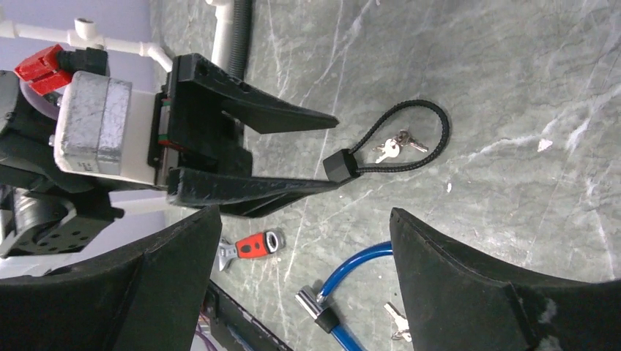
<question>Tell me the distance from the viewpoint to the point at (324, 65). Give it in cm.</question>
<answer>36.5cm</answer>
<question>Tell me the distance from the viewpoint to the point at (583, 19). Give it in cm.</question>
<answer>19.3cm</answer>
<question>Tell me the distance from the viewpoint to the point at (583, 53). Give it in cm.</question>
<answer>19.5cm</answer>
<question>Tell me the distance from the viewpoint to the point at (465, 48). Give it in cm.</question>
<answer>24.7cm</answer>
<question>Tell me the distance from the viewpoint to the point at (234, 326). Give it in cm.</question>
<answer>61.7cm</answer>
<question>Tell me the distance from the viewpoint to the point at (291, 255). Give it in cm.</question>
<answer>45.1cm</answer>
